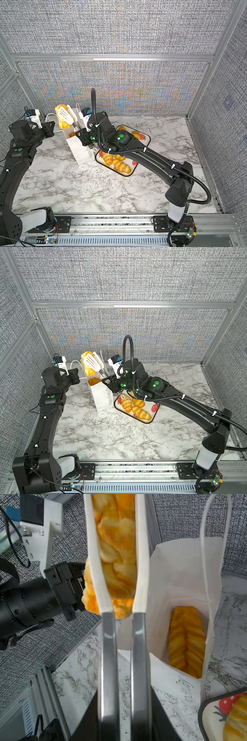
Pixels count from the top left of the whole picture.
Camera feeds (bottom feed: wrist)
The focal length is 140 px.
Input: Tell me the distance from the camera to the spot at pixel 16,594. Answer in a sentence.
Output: The picture puts the spot at pixel 16,594 at a depth of 177 mm.
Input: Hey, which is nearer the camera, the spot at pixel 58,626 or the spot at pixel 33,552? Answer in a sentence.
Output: Out of the spot at pixel 58,626 and the spot at pixel 33,552, closest to the camera is the spot at pixel 33,552.
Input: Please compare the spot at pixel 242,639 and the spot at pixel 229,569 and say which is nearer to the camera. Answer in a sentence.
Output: Between the spot at pixel 242,639 and the spot at pixel 229,569, the one more in the foreground is the spot at pixel 242,639.
